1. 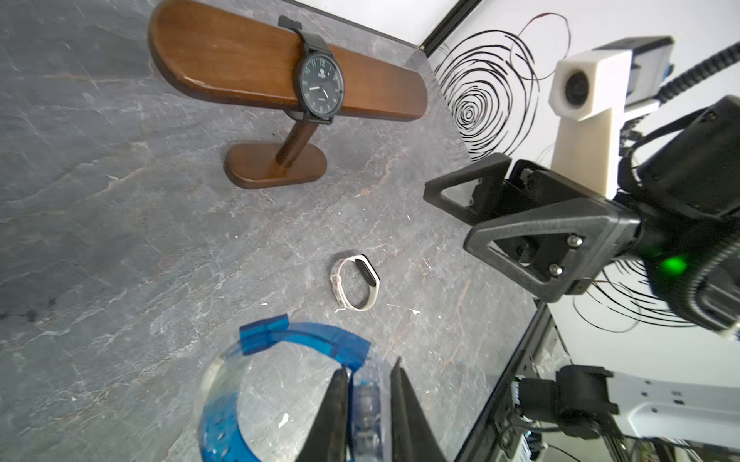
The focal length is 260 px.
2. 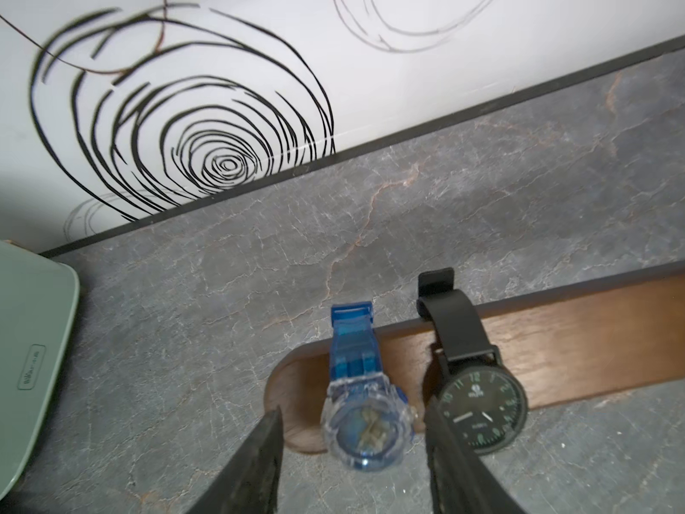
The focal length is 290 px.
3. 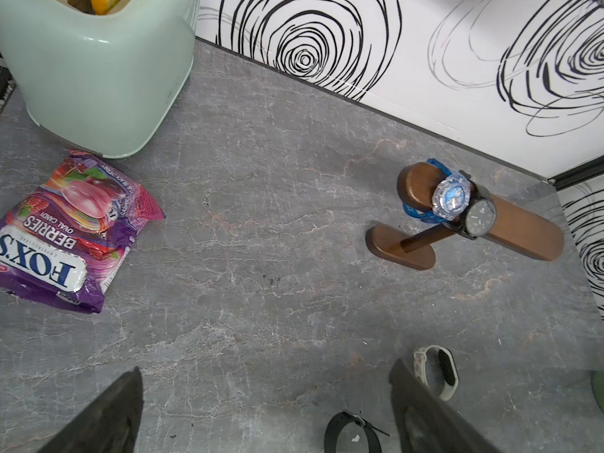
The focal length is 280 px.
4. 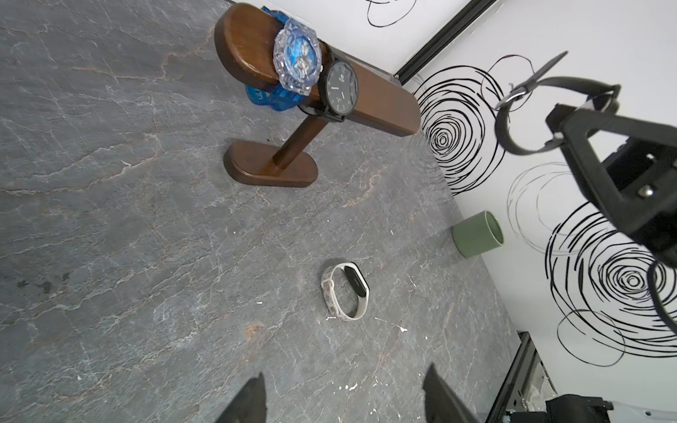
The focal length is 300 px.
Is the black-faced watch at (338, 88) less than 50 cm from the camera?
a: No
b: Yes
b: Yes
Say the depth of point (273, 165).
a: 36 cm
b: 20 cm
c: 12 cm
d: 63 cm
a: 36 cm
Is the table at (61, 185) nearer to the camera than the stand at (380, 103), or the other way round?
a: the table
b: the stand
a: the table
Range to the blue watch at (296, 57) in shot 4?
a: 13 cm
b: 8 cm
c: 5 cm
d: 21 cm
d: 21 cm
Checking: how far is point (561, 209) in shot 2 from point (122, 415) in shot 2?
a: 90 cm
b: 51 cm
b: 51 cm
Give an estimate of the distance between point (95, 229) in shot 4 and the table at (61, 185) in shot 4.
4 cm
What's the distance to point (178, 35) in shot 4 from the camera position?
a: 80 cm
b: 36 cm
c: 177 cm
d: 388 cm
b: 36 cm
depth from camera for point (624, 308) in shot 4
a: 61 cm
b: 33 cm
a: 61 cm
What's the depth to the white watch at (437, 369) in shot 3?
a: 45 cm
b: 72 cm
a: 45 cm
